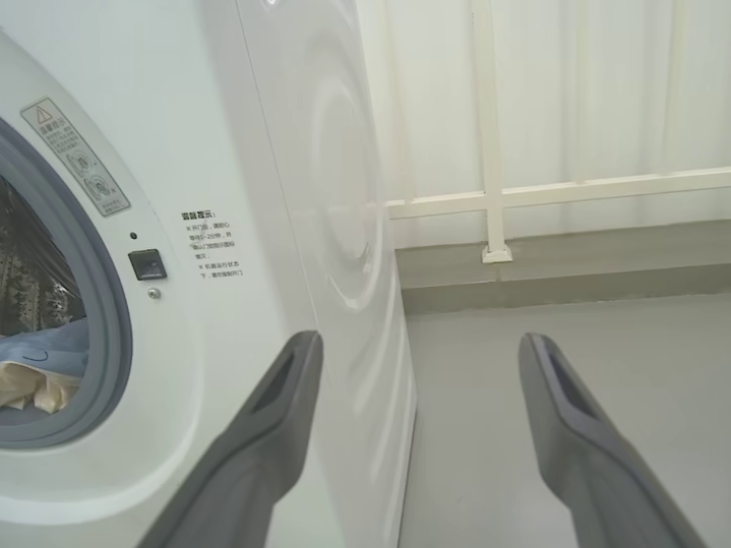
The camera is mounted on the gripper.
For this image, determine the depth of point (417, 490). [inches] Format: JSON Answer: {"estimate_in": 28}
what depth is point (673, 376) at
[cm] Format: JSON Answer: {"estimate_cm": 83}
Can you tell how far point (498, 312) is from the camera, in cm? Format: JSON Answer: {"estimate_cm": 116}
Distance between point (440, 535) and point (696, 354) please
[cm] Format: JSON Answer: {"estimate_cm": 61}
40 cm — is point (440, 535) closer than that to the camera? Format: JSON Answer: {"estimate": false}
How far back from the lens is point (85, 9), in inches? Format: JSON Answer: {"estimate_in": 11}
